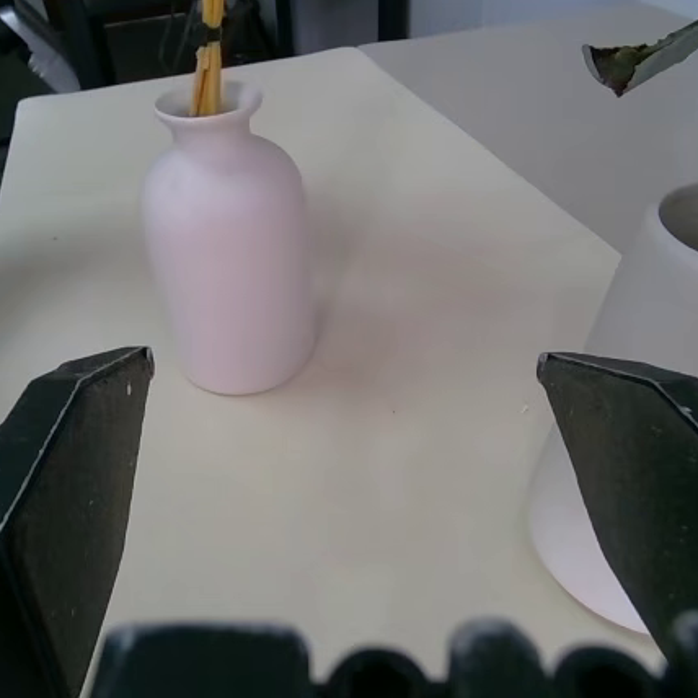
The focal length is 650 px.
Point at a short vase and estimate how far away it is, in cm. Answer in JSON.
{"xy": [232, 265], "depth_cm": 27.5}
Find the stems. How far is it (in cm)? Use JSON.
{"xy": [212, 13], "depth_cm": 24.9}
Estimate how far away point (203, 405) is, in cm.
32.8
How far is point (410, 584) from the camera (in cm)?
24.2
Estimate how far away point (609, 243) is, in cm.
41.2
